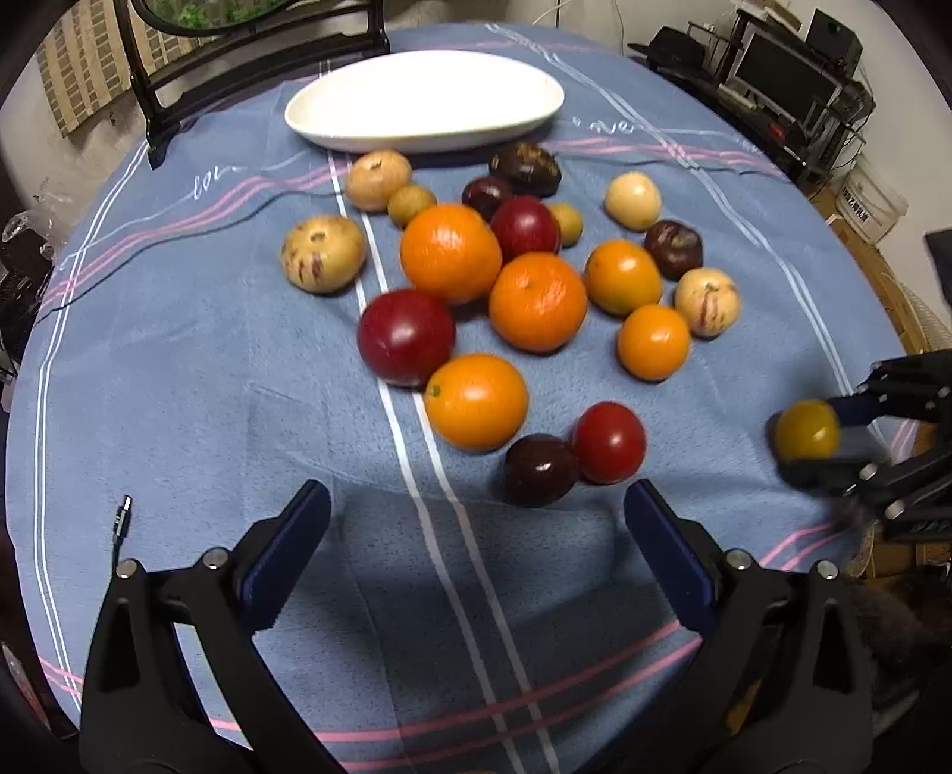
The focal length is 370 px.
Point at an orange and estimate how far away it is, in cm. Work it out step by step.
Pixel: (536, 299)
Endpoints: (496, 282), (581, 324)
Span in pixels = sqrt((581 - 496)^2 + (324 - 282)^2) = 95 px
True span: about 4.2 cm
Distance = focal length * true span / span in pixels = 370 * 4.2 / 95 = 16.4 cm
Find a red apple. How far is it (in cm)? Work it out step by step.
Pixel: (408, 328)
Endpoints: (371, 370), (440, 301)
Span in pixels = sqrt((440 - 371)^2 + (370 - 301)^2) = 98 px
True span: about 3.8 cm
Distance = focal length * true span / span in pixels = 370 * 3.8 / 98 = 14.3 cm
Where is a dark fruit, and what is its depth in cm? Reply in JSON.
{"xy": [540, 471], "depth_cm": 12.1}
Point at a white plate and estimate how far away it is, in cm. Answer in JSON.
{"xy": [415, 100], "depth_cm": 28.1}
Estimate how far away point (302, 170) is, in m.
0.231
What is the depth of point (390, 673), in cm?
10.0
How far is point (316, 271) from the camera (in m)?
0.162
